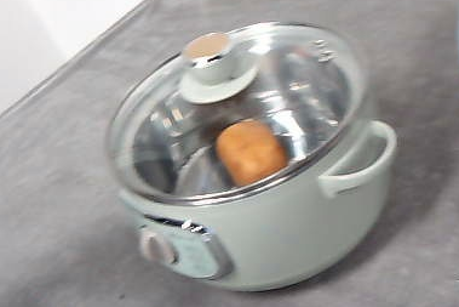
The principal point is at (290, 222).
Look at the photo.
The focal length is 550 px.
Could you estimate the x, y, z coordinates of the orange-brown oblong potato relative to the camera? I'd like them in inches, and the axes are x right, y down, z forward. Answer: (-1.4, -2.5, 19.4)
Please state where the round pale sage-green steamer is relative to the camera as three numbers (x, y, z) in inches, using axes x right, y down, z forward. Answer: (-1.0, 0.4, 16.8)
